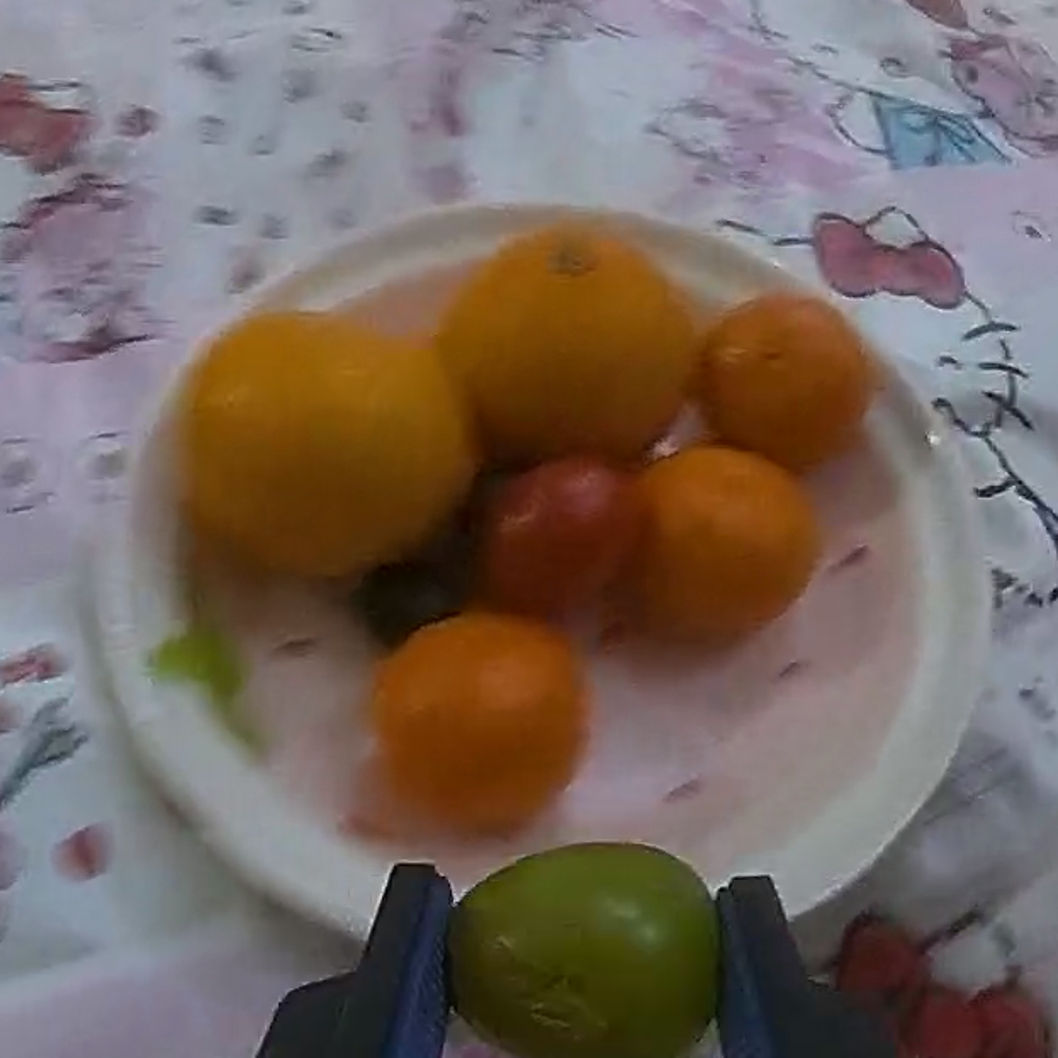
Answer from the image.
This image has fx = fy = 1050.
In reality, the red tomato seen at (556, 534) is 3.3 centimetres wide.
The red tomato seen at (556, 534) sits 21.3 centimetres from the camera.
